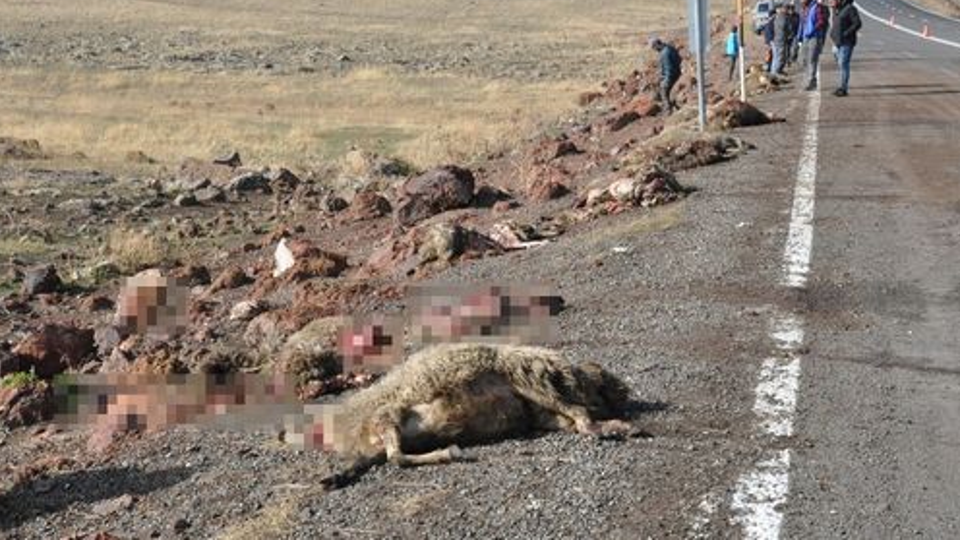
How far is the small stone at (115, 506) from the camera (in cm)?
654.9
